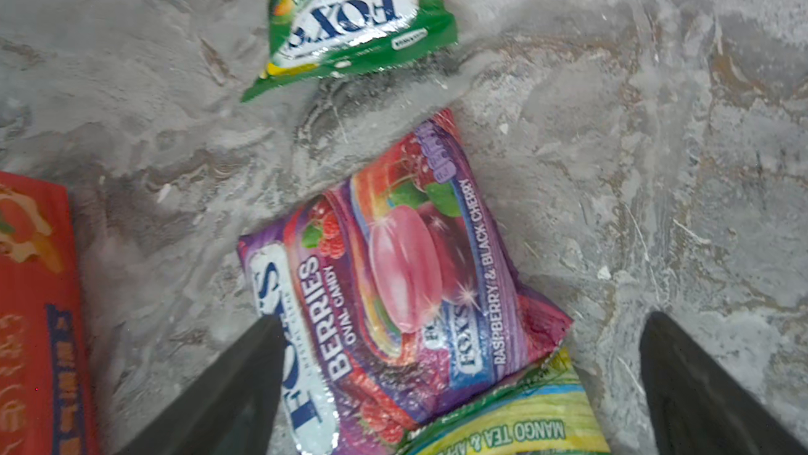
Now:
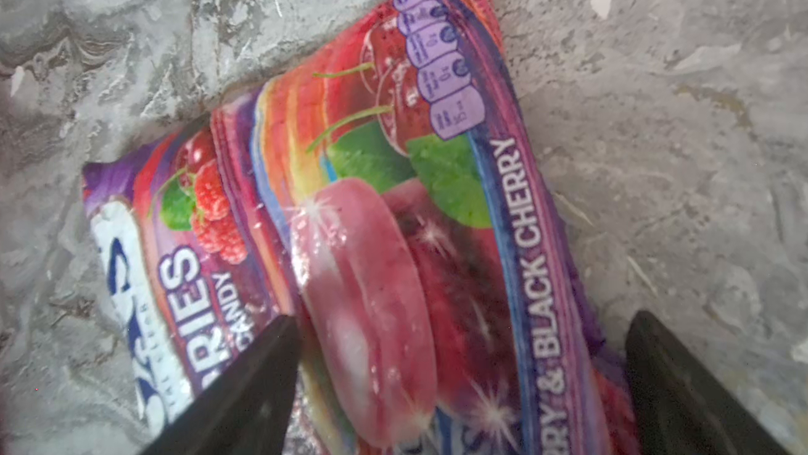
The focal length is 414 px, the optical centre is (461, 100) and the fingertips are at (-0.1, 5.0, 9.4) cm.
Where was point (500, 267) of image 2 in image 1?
[466, 231]
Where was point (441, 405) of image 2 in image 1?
[444, 298]
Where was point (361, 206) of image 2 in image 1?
[406, 215]
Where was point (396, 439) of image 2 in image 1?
[423, 323]
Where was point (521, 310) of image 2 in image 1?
[476, 247]
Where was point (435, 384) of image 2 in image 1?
[441, 288]
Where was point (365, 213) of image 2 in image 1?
[407, 217]
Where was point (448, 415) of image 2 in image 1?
[447, 302]
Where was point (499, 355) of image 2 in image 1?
[469, 267]
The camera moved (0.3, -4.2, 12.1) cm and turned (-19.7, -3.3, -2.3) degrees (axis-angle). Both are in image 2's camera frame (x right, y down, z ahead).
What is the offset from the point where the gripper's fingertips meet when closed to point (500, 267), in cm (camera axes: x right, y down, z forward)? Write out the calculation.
In image 1: (466, 231)
Lens distortion: small
Without the rotation = (466, 231) rotated by (19.7, 3.3, 2.3) degrees = (487, 85)
Disparity in y = 85 − 267 = -182 px
Pixels from centre = 85 − 100 = -15 px
Depth = (focal length × move down − pixels from centre × move ahead) ÷ disparity = (414 × (-4.2) − (-15) × 12.1) ÷ (-182) = (-1738.8 − (-181.5)) ÷ (-182) = -1557.3 ÷ (-182) = 8.6 cm
Right of the camera ≈ 0.8 cm
Down from the camera ≈ 3.2 cm
From the fingertips = (right, down, depth) − fingertips = (0.8, 3.2, 8.6) − (-0.1, 5.0, 9.4) = (0.9, -1.8, -0.8) cm
If I closed now, would that point be between the fingertips? no
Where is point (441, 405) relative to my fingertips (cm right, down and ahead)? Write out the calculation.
In image 1: (444, 298)
Lens distortion: small
Without the rotation = (444, 298) rotated by (19.7, 3.3, 2.3) degrees = (464, 142)
Disparity in y = 142 − 405 = -263 px
Pixels from centre = 142 − 100 = 42 px
Depth = (focal length × move down − pixels from centre × move ahead) ÷ disparity = (414 × (-4.2) − 42 × 12.1) ÷ (-263) = (-1738.8 − 508.2) ÷ (-263) = -2247 ÷ (-263) = 8.5 cm
Right of the camera ≈ -0.4 cm
Down from the camera ≈ 5.9 cm
From the fingertips = (right, down, depth) − fingertips = (-0.4, 5.9, 8.5) − (-0.1, 5.0, 9.4) = (-0.3, 0.9, -0.9) cm
If I closed now, would that point be between the fingertips? yes
